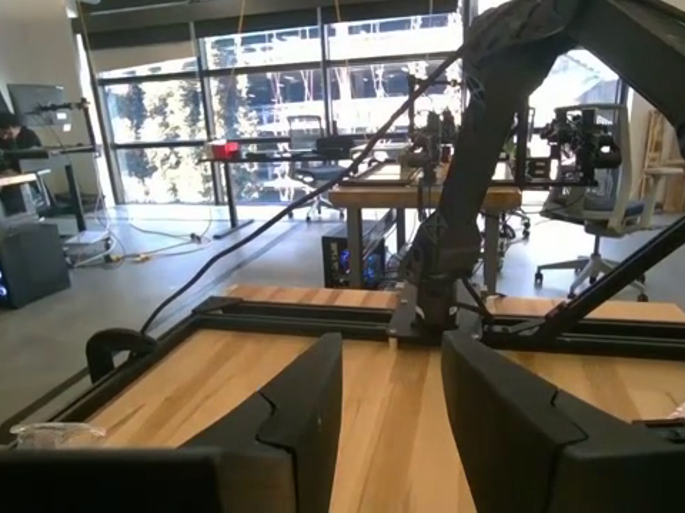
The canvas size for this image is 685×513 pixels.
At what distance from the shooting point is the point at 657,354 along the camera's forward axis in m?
0.555

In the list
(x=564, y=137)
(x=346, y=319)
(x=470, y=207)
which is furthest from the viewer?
(x=564, y=137)

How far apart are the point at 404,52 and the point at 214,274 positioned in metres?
2.822

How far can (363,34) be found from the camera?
4.517m

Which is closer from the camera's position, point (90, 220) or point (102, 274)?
point (102, 274)

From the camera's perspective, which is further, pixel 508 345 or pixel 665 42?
pixel 508 345

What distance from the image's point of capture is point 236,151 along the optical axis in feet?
14.811

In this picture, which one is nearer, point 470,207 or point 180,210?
point 470,207

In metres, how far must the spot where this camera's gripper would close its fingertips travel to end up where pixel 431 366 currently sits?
0.488

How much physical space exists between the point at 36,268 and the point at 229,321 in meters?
3.325

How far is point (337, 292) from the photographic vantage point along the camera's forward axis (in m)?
0.815

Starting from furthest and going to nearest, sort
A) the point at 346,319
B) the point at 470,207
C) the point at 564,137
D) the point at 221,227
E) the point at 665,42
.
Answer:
the point at 221,227, the point at 564,137, the point at 346,319, the point at 470,207, the point at 665,42

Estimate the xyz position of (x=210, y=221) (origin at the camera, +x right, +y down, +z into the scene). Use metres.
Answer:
(-1.384, -0.367, 4.896)

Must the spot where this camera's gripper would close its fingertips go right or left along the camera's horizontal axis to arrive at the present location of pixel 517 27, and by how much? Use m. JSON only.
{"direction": "right", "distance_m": 0.131}

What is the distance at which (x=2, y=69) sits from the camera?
4.606 meters

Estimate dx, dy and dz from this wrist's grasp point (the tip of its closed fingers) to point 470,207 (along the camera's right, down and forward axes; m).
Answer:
(0.136, -0.078, 0.428)

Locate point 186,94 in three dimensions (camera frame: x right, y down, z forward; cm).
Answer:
(-168.5, -174.9, 502.9)

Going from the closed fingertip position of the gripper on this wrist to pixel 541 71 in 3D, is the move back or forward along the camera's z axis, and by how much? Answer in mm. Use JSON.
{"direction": "forward", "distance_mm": 312}

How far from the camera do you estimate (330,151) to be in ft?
13.085

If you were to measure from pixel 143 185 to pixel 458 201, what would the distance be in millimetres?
5454

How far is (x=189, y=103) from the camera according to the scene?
5.045m

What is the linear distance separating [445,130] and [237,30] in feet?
12.015

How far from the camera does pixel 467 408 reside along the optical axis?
8.8 cm

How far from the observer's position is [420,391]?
527 mm

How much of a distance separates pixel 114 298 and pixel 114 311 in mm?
263

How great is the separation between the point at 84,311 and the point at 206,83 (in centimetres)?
288.3

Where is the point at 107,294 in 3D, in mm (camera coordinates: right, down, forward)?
(-1716, 277, 3405)
